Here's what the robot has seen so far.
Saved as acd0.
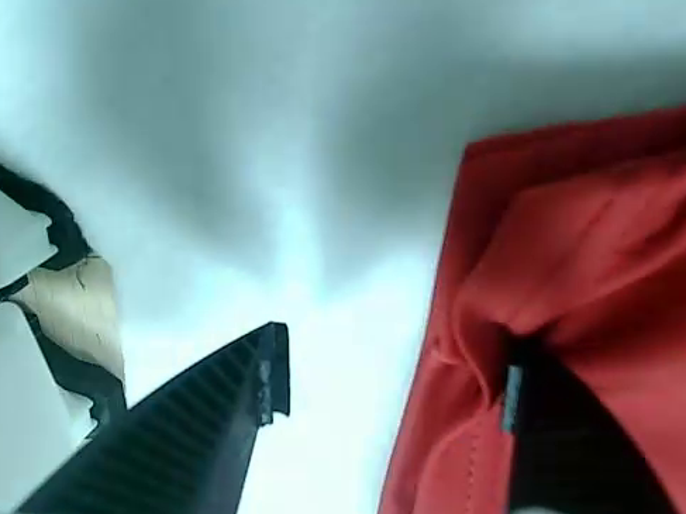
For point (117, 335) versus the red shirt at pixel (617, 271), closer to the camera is the red shirt at pixel (617, 271).
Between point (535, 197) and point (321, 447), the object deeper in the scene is point (321, 447).
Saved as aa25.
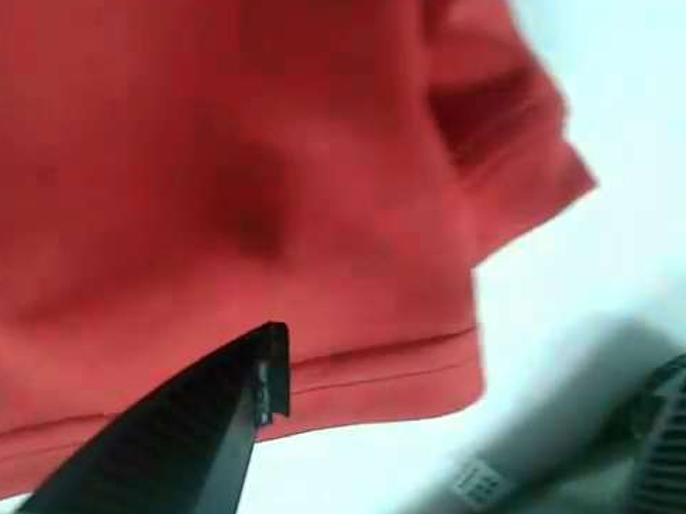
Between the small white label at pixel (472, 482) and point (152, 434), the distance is 129 mm.
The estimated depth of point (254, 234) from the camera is 143 mm.
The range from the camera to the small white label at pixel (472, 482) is 197 mm.
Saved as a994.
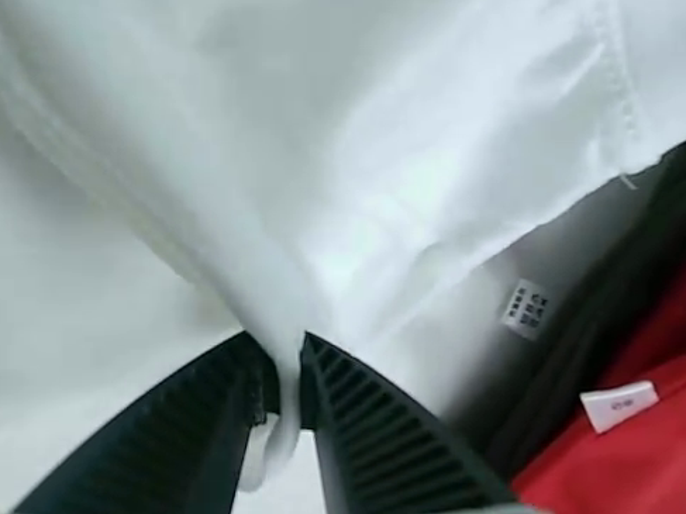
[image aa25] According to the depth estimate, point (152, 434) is 98 mm from the camera.
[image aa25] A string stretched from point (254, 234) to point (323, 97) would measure 34 mm.
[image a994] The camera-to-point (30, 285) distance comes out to 137 mm.
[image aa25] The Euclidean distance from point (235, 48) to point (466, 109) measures 55 mm.
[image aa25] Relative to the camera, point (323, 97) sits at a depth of 141 mm.
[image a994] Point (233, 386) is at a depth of 114 mm.
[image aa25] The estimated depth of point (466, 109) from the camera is 150 mm.
